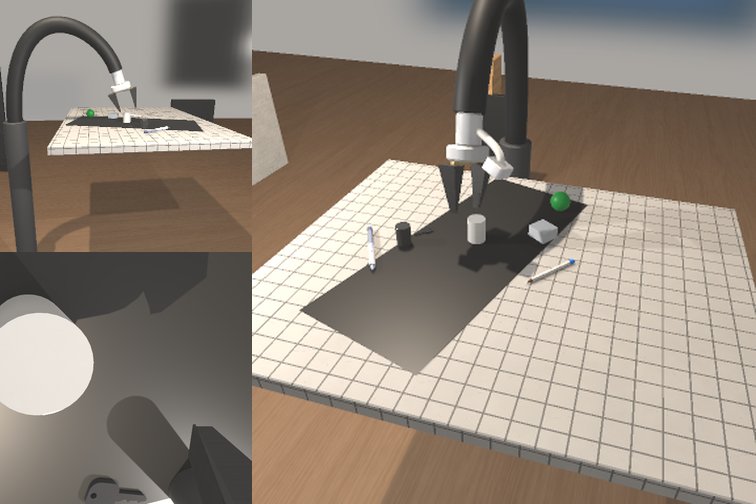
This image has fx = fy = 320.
From where this photo was taken, how far away is the cylinder at (36, 356)?

around 10.1 centimetres

15 centimetres: is the point at (121, 495) farther than that from the camera? Reply YES or NO.

YES

Where along the depth axis is the point at (33, 360), counting from the camera?

around 10.1 centimetres

